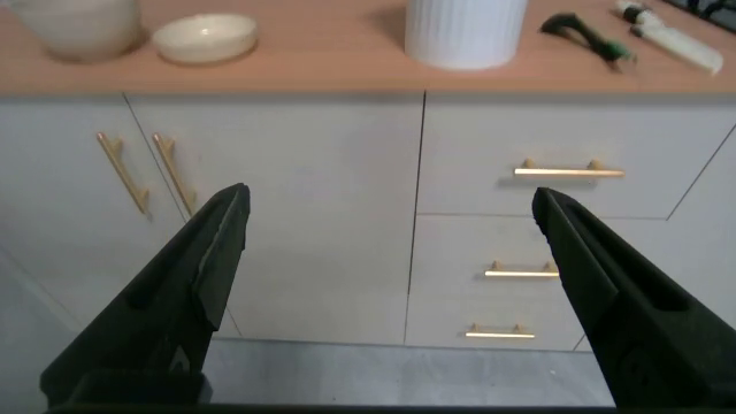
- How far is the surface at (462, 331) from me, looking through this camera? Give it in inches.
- It's about 30.6 in away.
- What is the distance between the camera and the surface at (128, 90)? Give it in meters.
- I'd estimate 0.421 m.
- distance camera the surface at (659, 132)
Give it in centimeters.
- Looks like 45.0 cm.
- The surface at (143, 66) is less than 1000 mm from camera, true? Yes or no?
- Yes.
